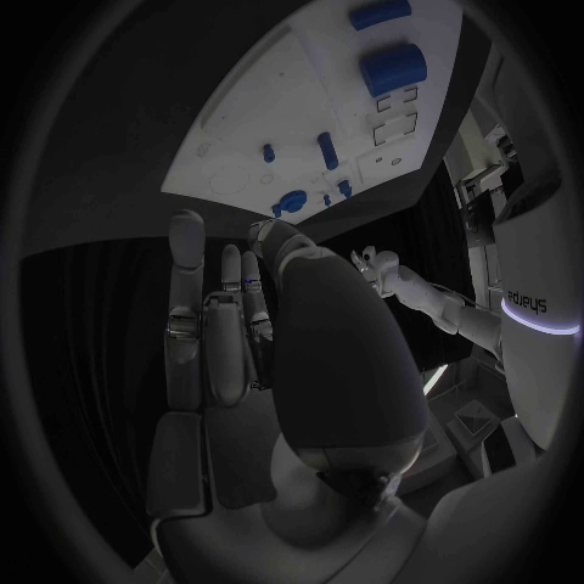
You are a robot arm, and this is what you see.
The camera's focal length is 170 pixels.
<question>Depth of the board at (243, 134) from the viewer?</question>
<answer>The depth is 136 mm.</answer>
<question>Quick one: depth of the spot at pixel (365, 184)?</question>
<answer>Maybe 330 mm.</answer>
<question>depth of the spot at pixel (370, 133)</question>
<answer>The depth is 175 mm.</answer>
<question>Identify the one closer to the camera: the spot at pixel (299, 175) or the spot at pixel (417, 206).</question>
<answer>The spot at pixel (299, 175) is the nearer one.</answer>
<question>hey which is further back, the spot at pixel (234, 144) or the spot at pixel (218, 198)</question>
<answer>The spot at pixel (218, 198) is further.</answer>
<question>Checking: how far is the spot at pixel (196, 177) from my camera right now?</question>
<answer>I'd say 179 mm.</answer>
